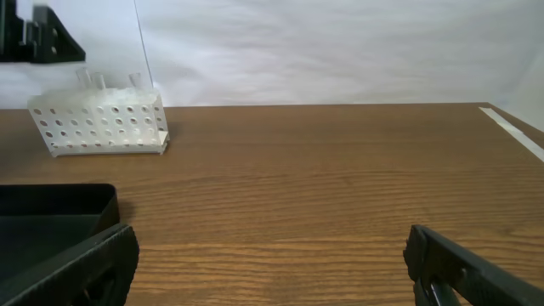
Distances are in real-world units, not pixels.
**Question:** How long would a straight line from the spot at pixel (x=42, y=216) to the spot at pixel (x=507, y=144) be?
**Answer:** 72.4 centimetres

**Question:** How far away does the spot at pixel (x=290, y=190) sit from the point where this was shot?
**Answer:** 38.0 centimetres

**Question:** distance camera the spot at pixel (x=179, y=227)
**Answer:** 32.1 centimetres

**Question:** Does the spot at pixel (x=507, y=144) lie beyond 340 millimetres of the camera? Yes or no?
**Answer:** yes

